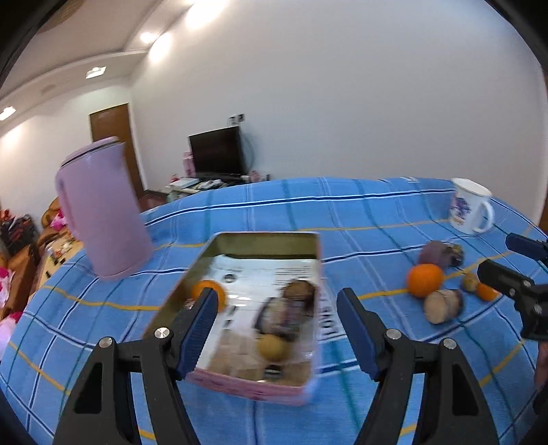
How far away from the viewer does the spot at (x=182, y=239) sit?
It's 37.4 cm away.
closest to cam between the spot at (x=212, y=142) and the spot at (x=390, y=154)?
The nearer one is the spot at (x=390, y=154).
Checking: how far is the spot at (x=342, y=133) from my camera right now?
It's roughly 125.7 cm from the lens.
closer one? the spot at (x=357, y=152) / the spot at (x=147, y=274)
The spot at (x=147, y=274), it seems.
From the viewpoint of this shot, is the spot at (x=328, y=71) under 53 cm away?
Nope
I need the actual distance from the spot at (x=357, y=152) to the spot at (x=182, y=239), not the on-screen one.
The distance is about 127.8 cm.
